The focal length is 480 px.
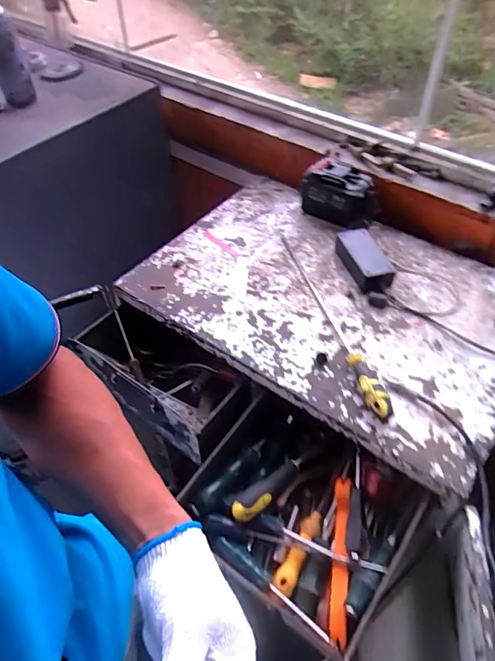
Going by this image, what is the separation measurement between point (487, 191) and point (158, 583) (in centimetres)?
78.7

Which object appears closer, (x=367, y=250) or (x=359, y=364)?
(x=359, y=364)

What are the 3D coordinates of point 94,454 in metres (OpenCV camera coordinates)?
(-0.132, 0.107, 0.409)

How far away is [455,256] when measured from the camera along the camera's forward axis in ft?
2.695

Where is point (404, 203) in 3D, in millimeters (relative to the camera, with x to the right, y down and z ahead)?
(271, -218, 827)

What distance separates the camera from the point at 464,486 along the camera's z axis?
554mm

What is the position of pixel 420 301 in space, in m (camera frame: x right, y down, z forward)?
(0.269, -0.045, 0.748)

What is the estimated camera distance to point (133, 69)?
40.51 inches

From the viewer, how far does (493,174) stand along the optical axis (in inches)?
31.98

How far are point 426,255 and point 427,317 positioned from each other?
0.144 metres

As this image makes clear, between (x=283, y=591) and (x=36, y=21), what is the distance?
1271 millimetres

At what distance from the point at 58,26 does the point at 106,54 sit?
5.53 inches

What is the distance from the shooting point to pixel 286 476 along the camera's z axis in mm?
658

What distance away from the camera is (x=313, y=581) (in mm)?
600

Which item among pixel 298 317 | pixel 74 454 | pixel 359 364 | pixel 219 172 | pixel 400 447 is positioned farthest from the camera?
pixel 219 172

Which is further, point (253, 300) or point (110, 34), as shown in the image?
point (110, 34)

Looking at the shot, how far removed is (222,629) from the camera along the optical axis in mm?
332

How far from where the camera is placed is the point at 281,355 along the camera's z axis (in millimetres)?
684

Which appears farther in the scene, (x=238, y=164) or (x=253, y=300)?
(x=238, y=164)

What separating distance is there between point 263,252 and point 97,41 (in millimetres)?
697

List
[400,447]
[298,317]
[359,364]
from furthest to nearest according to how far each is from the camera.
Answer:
1. [298,317]
2. [359,364]
3. [400,447]

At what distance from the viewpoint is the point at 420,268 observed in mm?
796

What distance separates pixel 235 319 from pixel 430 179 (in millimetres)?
441
